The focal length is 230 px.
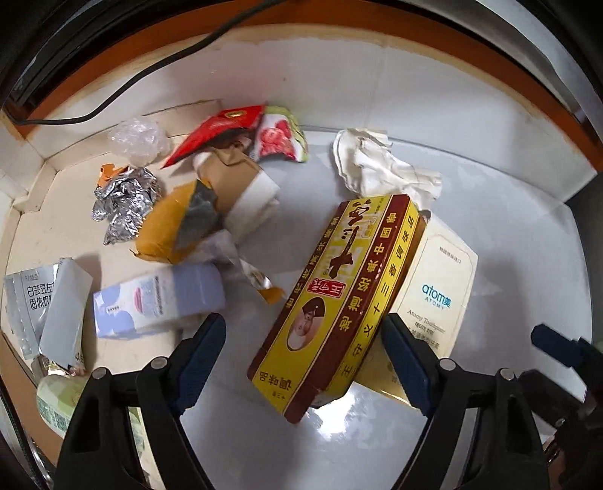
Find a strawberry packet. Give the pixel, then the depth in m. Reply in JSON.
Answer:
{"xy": [278, 139], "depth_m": 0.183}

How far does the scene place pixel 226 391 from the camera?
14.3cm

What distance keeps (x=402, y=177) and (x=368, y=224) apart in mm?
63

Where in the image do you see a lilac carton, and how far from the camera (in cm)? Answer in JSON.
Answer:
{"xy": [158, 297], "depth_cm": 12.7}

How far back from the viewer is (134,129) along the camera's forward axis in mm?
163

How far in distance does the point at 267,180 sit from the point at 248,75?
0.342 feet

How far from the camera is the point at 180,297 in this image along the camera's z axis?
13.0 cm

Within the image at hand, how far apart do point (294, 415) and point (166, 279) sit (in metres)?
0.111

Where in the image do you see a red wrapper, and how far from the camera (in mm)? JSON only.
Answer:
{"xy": [215, 132], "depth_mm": 153}

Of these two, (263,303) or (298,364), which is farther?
(263,303)

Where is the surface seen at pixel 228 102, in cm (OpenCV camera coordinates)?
(-7.0, -15.0, 18.4)

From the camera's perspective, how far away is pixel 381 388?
0.346ft

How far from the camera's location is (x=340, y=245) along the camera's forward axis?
0.146 meters

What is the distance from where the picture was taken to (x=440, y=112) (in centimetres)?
16.4

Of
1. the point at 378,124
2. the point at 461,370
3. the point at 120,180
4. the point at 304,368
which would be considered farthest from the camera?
the point at 378,124

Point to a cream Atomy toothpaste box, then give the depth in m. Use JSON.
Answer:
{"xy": [433, 297], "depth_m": 0.123}

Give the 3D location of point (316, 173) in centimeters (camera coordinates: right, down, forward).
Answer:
(1.5, -7.4, 20.2)

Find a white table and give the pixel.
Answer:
[508,241]

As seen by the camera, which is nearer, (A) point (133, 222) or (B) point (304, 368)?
(B) point (304, 368)

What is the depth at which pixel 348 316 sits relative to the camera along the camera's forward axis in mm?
112

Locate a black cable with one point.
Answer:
(124, 86)

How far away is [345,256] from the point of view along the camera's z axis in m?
0.137

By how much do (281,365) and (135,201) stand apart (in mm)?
175
